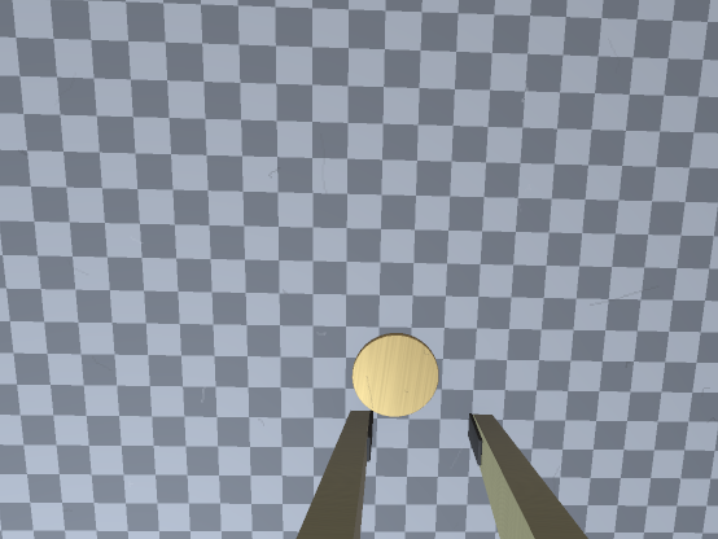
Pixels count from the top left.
Question: My camera shows the coin; should I move up or down in this frame to point straight at it?
Answer: up

Question: Give the lateral move that would center the gripper on the coin. In inches, please. Use signs: + is left.
Answer: 0.3

